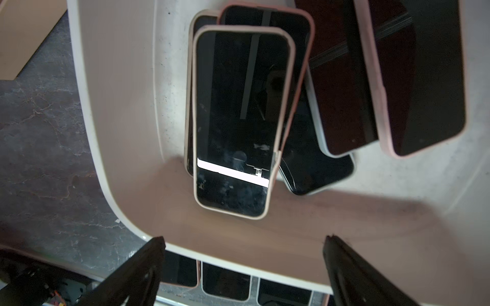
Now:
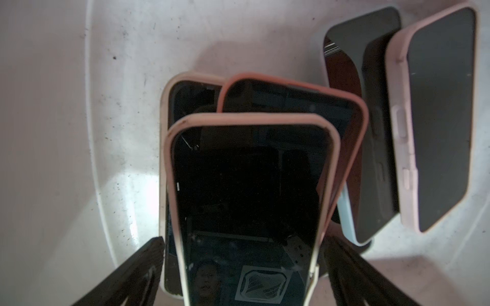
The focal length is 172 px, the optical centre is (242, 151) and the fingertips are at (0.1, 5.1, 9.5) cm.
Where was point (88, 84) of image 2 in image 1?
[154, 29]
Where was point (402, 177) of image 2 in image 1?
[375, 100]
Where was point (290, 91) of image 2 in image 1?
[264, 14]
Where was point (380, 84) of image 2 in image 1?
[352, 16]
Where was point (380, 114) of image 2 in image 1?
[354, 43]
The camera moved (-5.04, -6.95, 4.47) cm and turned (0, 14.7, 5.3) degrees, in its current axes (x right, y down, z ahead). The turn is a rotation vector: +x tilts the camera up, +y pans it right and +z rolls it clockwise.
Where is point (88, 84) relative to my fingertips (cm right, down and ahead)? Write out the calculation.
Same point in image 1: (154, 29)
Lens distortion: small, but non-square pixels can throw off triangulation
Depth by eye: about 10.2 cm
Right of the camera: about -9.1 cm
Down from the camera: about -3.7 cm
From the fingertips = (right, down, depth) - fingertips = (-9.1, -3.7, 10.2) - (0.1, 5.1, 9.5) = (-9.2, -8.8, 0.7) cm
Would the fingertips close on that exact spot? no
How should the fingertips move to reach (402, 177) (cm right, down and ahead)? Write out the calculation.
Same point in image 1: (375, 100)
Lens distortion: small
Without the rotation = (375, 100) rotated by (0, -14.7, -5.3) degrees = (311, 98)
Disparity in x = 311 - 402 = -91 px
Pixels from centre = 311 - 242 = 69 px
Depth = (focal length * move right - pixels from centre * move ahead) / disparity = (172 * (-5.04) - 69 * 4.47) / (-91) = (-866.88 - 308.43) / (-91) = -1175.31 / (-91) = 12.9 cm
Right of the camera = (x - centre x) * depth / focal length = (402 - 242) * 12.9 / 172 = 12.0 cm
Down from the camera = (y - centre y) * depth / focal length = (177 - 151) * 12.9 / 172 = 2.0 cm
From the fingertips = (right, down, depth) - fingertips = (12.0, 2.0, 12.9) - (0.1, 5.1, 9.5) = (11.9, -3.1, 3.4) cm
Would the fingertips close on that exact spot? no
